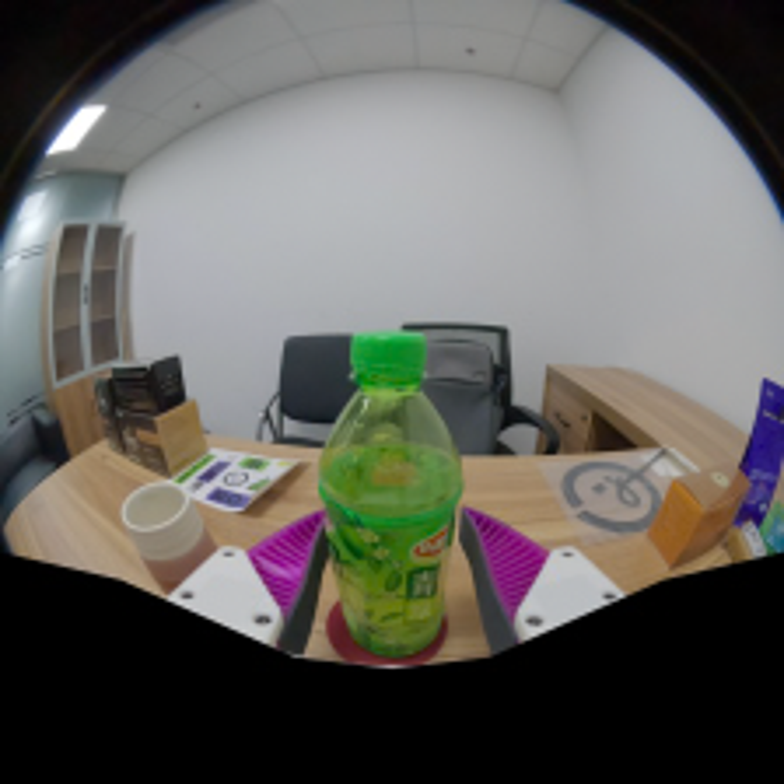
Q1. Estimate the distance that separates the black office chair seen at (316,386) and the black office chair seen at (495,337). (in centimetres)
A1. 75.3 centimeters

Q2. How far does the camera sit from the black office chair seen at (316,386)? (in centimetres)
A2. 127.9 centimeters

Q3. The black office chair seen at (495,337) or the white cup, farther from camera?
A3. the black office chair

